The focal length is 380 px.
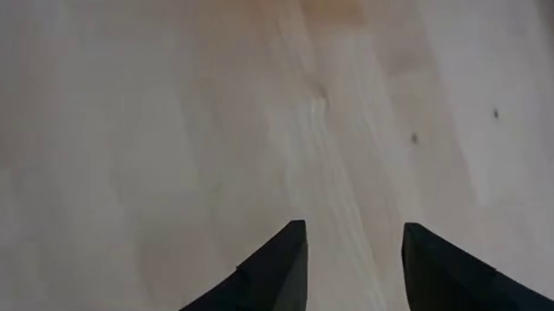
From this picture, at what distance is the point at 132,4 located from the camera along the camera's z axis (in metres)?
0.227

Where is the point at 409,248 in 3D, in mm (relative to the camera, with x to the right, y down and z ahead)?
(35, 24, 95)

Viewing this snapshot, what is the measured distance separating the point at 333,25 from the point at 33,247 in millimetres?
212

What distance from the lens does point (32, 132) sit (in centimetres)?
20.7

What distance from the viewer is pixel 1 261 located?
0.196m

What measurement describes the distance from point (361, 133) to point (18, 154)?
0.190m

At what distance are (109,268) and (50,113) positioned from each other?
0.086 metres

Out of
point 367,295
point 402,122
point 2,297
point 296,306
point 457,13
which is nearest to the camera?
point 296,306

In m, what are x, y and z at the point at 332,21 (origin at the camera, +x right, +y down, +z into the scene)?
(0.037, -0.087, 0.251)

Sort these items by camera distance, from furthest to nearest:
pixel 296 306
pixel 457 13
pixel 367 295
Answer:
1. pixel 457 13
2. pixel 367 295
3. pixel 296 306

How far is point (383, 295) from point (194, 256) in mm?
118

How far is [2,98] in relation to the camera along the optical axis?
20.8 cm

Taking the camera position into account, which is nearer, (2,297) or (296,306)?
(296,306)

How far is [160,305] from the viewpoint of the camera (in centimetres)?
20.5

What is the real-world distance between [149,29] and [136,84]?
0.109ft

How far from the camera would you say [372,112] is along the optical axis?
246 mm

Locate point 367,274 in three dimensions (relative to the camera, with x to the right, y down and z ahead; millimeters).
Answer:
(57, 74, 229)

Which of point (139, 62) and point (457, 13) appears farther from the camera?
point (457, 13)

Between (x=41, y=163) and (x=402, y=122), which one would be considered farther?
(x=402, y=122)

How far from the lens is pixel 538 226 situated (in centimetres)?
25.9

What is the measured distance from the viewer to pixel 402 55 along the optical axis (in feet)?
0.844

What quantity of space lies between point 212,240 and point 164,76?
0.096 m

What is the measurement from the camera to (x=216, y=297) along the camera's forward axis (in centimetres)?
6.5
